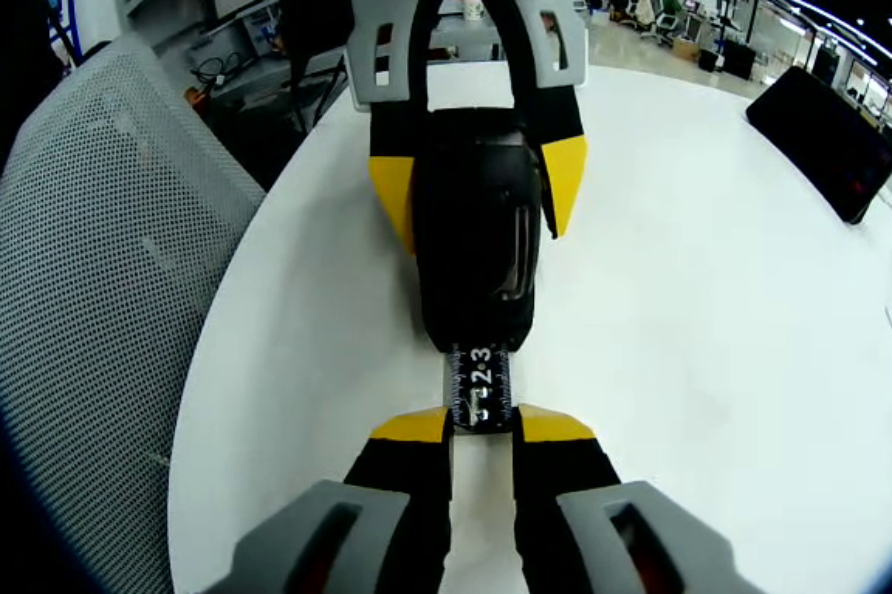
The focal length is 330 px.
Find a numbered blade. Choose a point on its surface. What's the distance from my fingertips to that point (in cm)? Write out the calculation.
Where the fingertips would meet: at (483, 405), depth ≈ 12.5 cm
Numbered blade: at (482, 385), depth ≈ 12.2 cm
Ahead = object depth − fingertip depth = 12.2 − 12.5 = -0.3 cm
Right of the fingertips ≈ -0.1 cm
Down from the fingertips ≈ -1.1 cm
Total distance = √(ahead² + right² + down²) = √((-0.3)² + (-0.1)² + (-1.1)²) = 1.1 cm
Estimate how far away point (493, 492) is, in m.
0.10
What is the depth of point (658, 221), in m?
0.19
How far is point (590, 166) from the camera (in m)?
0.23
